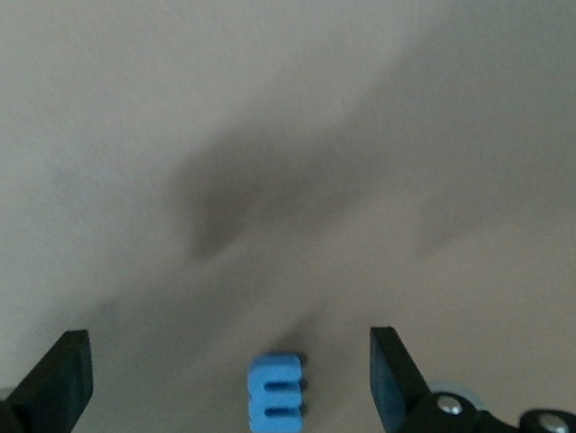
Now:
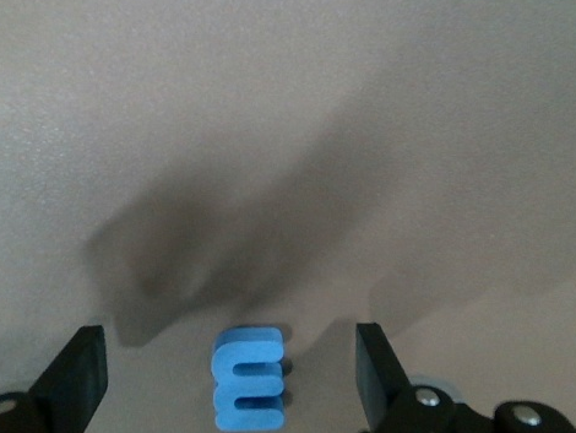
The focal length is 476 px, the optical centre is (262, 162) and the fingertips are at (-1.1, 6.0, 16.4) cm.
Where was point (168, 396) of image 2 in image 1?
[213, 407]
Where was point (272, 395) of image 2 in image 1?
[293, 407]
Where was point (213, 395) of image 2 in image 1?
[248, 406]
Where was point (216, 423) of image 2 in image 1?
[250, 428]
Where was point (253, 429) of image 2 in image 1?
out of view
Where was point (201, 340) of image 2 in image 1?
[239, 362]
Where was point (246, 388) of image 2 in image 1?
[274, 401]
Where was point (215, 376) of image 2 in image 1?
[250, 391]
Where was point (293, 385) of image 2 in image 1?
[310, 397]
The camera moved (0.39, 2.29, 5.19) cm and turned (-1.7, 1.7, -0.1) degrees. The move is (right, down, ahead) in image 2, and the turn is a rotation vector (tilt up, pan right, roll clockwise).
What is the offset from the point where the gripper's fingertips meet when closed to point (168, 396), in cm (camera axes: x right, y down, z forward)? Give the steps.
Match in image 1: (213, 407)
Lens distortion: small
Without the rotation = (213, 407) rotated by (1.7, -1.7, 0.1) degrees = (199, 390)
Shift in x = 199 - 168 = 31 px
Pixels from centre = 199 - 262 = -63 px
Depth = (focal length * move right - pixels from centre * move ahead) / shift = (476 * 0.39 - (-63) * 5.19) / 31 = (185.64 - (-326.97)) / 31 = 512.61 / 31 = 16.5 cm
Right of the camera = (x - centre x) * depth / focal length = (168 - 262) * 16.5 / 476 = -3.3 cm
Down from the camera = (y - centre y) * depth / focal length = (396 - 162) * 16.5 / 476 = 8.1 cm
From the fingertips = (right, down, depth) - fingertips = (-3.3, 8.1, 16.5) - (-1.1, 6.0, 16.4) = (-2.2, 2.1, 0.1) cm
Would the fingertips close on that exact spot? no
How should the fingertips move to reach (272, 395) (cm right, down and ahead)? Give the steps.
Match in image 1: (293, 407)
Lens distortion: small
Without the rotation = (293, 407) rotated by (1.7, -1.7, 0.1) degrees = (278, 389)
Shift in x = 278 - 272 = 6 px, too small to triangulate
Depth by eye: about 15.6 cm
Right of the camera = (x - centre x) * depth / focal length = (272 - 262) * 15.6 / 476 = 0.3 cm
Down from the camera = (y - centre y) * depth / focal length = (395 - 162) * 15.6 / 476 = 7.6 cm
From the fingertips = (right, down, depth) - fingertips = (0.3, 7.6, 15.6) - (-1.1, 6.0, 16.4) = (1.4, 1.6, -0.8) cm
Would the fingertips close on that exact spot? maybe
